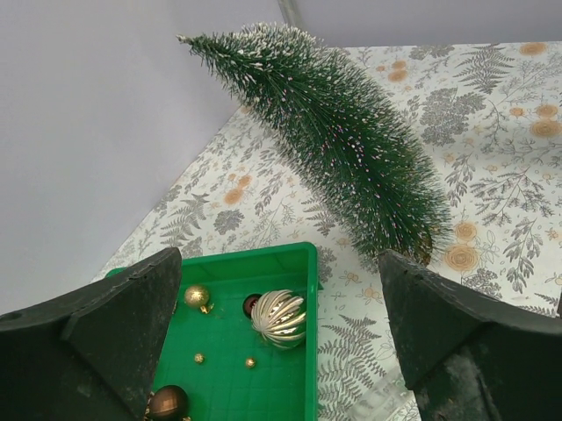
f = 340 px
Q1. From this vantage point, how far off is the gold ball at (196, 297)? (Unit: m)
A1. 0.520

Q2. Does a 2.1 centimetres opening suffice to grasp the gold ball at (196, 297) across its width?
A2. No

